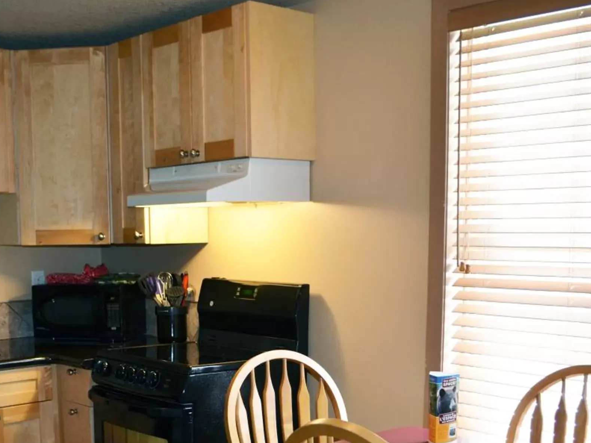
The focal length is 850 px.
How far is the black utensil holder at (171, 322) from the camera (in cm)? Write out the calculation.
Edge pixels: (170, 306), (170, 343)
Real span ~ 16.6 cm
Span in the image = 343 - 306 = 37 px
Depth = focal length * real span / span in the image = 850 * 16.6 / 37 = 381.4 cm
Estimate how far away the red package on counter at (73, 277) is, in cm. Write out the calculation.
Edge pixels: (46, 283), (107, 268)
Real span ~ 31.3 cm
Span in the image = sqrt((107 - 46)**2 + (283 - 268)**2) = 63 px
Depth = focal length * real span / span in the image = 850 * 31.3 / 63 = 422.3 cm
